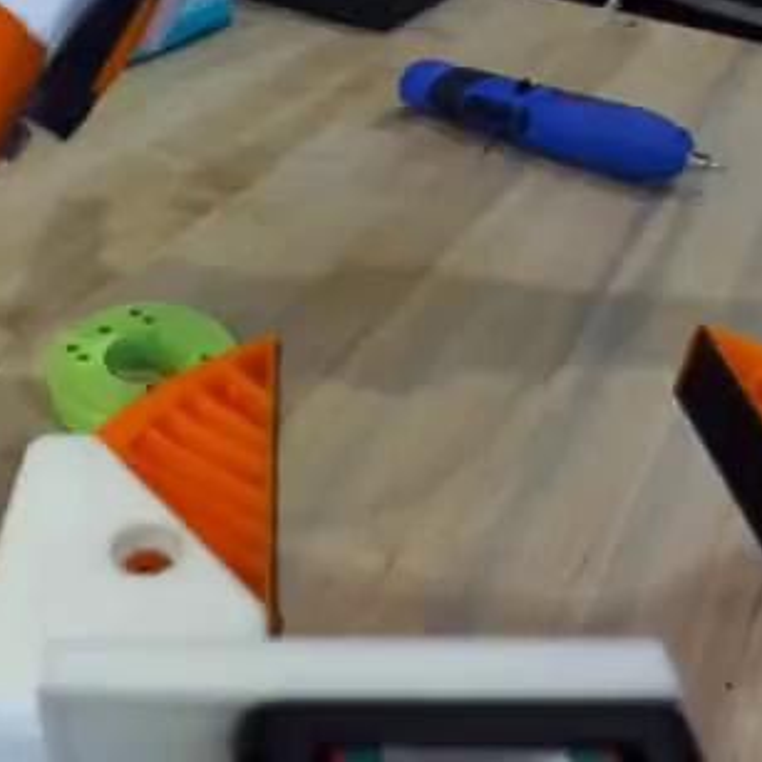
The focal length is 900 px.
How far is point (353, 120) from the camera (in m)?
0.664
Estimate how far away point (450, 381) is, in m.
0.438
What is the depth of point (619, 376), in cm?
44.5
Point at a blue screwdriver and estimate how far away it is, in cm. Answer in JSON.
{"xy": [542, 122], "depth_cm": 60.3}
